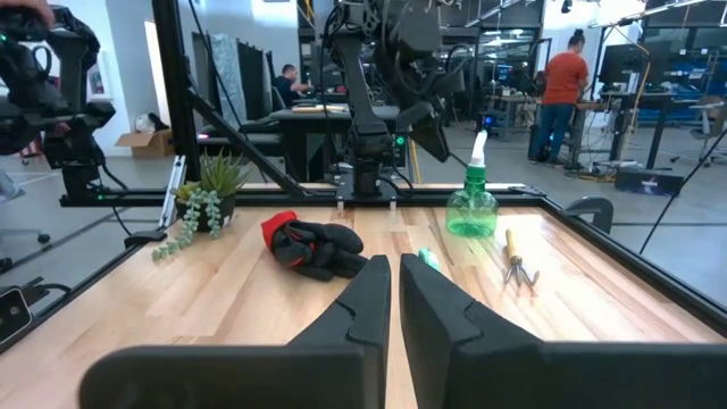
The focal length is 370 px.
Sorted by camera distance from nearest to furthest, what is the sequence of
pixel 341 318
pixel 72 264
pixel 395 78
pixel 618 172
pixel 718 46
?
1. pixel 341 318
2. pixel 395 78
3. pixel 72 264
4. pixel 618 172
5. pixel 718 46

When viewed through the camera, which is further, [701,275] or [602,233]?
[701,275]

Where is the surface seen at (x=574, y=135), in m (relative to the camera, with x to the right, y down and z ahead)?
(2.687, -0.895, 4.588)

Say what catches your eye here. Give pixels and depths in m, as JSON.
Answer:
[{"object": "table", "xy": [591, 105], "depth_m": 4.138}]

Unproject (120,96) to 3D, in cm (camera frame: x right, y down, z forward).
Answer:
(-343.4, -159.1, 522.3)

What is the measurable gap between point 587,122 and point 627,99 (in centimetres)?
90.5

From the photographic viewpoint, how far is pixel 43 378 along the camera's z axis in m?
0.323

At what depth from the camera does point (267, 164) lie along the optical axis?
0.747 m

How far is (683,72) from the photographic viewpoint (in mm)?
4662

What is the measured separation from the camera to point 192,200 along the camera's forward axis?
23.65 inches

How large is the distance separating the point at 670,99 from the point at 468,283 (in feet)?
14.858

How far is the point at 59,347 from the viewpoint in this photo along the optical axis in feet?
1.186

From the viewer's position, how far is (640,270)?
492mm

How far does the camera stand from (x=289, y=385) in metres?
0.035

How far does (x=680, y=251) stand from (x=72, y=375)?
10.794ft

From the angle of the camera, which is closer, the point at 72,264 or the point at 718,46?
the point at 72,264

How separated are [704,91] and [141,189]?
250.33 inches

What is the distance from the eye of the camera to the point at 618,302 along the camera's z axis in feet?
1.417
